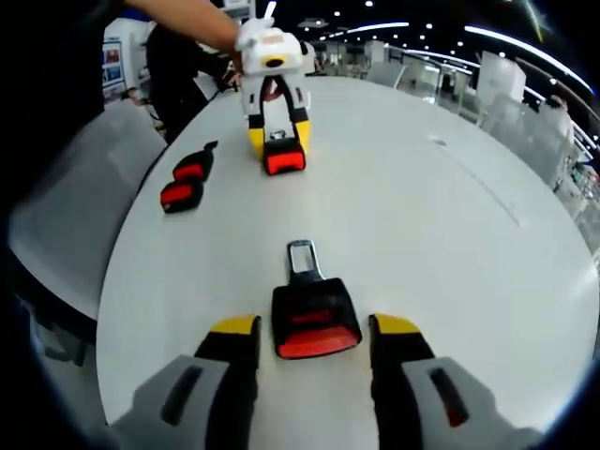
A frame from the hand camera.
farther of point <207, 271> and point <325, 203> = point <325, 203>
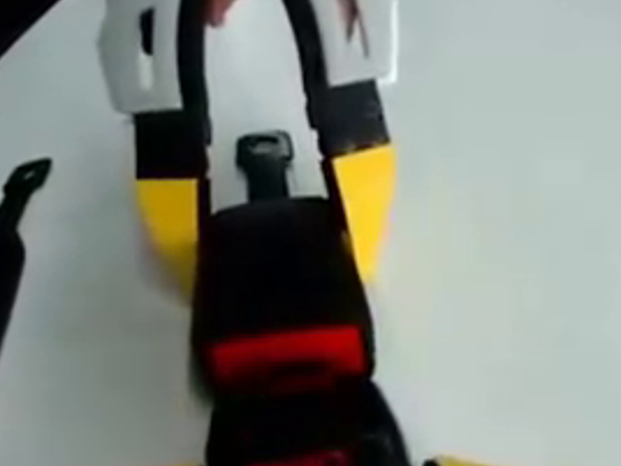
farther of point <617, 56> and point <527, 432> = point <617, 56>
